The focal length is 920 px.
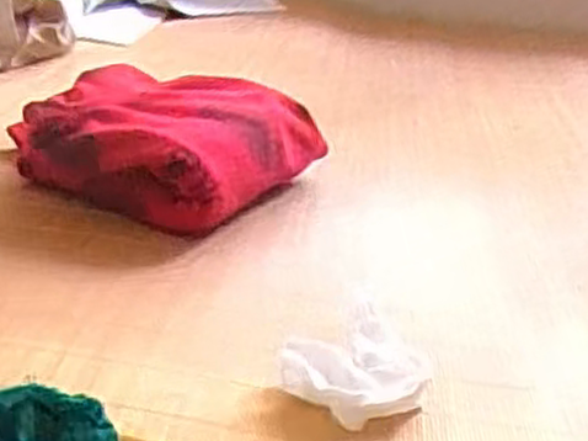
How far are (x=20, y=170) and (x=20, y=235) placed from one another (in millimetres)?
144

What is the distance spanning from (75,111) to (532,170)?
62.2 centimetres

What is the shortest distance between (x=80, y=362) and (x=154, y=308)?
0.094m

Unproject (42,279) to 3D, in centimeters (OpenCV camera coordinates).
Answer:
(-21.1, 4.9, 75.3)

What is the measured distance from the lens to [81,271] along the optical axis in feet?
2.542

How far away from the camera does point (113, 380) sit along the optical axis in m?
0.601

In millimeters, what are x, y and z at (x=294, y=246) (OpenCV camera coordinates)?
(0, 26, 886)

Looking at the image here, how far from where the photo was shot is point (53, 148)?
2.969 feet

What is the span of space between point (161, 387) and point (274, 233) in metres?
0.335

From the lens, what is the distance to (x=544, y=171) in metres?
1.233

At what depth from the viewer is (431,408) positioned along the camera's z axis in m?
0.608

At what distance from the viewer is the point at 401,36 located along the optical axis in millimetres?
2091

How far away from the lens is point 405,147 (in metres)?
1.240

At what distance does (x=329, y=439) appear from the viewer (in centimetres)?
57.8

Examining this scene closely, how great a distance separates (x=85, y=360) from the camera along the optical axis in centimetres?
63.4

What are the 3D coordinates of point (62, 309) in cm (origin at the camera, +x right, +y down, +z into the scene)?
(-18.1, 7.0, 70.2)

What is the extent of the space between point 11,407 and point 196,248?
0.382 m
